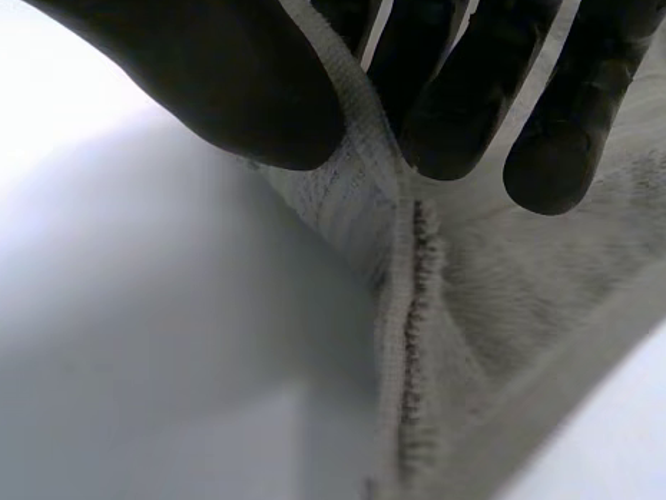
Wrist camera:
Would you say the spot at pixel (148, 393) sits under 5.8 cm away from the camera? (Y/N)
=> N
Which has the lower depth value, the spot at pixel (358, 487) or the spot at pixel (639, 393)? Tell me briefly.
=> Looks like the spot at pixel (358, 487).
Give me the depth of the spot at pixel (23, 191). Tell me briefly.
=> 13.6 cm or so.
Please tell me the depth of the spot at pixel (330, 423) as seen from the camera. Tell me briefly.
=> That's 14.4 cm.
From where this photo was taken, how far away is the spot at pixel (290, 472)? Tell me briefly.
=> Its depth is about 13.6 cm.
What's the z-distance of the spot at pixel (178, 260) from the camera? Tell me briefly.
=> 14.4 cm from the camera.
